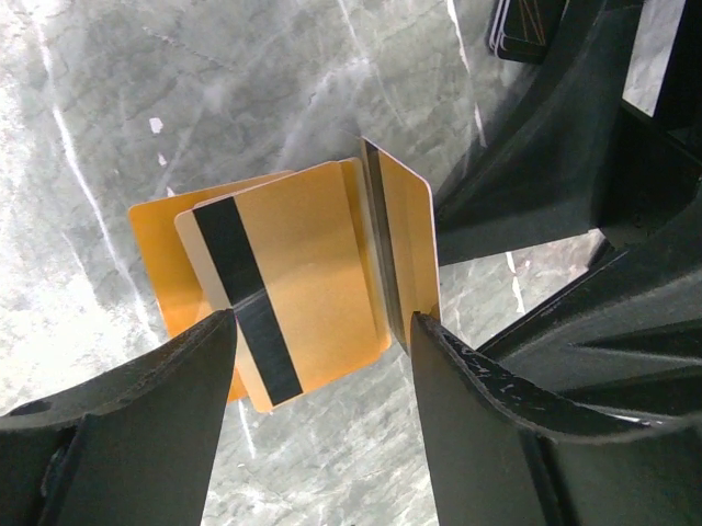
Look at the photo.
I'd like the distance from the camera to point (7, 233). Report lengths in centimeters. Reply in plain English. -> The distance between the camera and point (7, 233) comes out to 12.9 cm.
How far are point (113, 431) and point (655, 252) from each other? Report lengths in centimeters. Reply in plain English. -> The actual distance between point (113, 431) and point (655, 252) is close to 11.5 cm.
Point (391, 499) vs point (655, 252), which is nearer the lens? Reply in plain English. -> Between point (655, 252) and point (391, 499), the nearer to the camera turns out to be point (655, 252).
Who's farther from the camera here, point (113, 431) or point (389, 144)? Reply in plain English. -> Of point (113, 431) and point (389, 144), the one with the larger depth is point (389, 144).
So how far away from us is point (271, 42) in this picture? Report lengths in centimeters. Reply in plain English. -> Judging by eye, point (271, 42) is 13.7 cm from the camera.
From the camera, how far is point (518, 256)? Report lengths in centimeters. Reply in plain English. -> Point (518, 256) appears at a camera distance of 21.7 cm.
